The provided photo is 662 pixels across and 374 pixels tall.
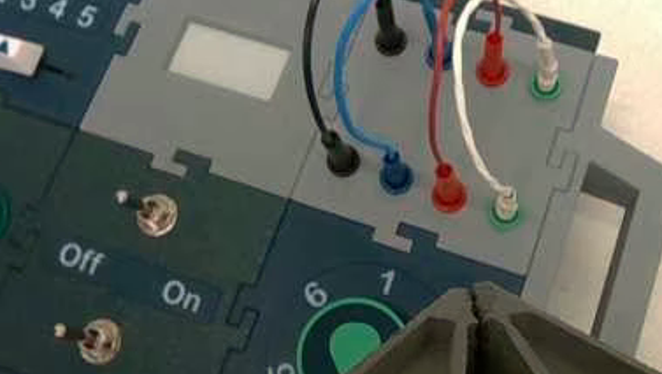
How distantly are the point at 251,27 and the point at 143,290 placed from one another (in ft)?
0.393

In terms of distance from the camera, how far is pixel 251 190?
31.1cm

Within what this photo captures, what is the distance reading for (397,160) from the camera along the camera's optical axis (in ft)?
0.957

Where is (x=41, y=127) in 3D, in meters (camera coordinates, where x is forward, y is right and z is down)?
(0.336, -0.122, -0.026)

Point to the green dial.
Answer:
(357, 352)

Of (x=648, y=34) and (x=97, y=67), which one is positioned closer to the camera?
(x=97, y=67)

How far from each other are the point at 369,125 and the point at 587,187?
12.1cm

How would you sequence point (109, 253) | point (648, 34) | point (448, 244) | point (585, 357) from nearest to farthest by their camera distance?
point (585, 357)
point (448, 244)
point (109, 253)
point (648, 34)

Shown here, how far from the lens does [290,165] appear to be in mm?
310

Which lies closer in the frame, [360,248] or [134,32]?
[360,248]

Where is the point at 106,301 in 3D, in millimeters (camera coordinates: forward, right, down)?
(310, -87, 45)

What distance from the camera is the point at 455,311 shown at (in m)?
0.119

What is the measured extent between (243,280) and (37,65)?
137 mm

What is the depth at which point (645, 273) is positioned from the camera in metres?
0.330

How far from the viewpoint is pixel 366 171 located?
303mm

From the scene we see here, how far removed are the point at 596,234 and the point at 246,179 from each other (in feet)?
0.570

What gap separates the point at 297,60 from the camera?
1.058 ft

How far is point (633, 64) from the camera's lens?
38.1cm
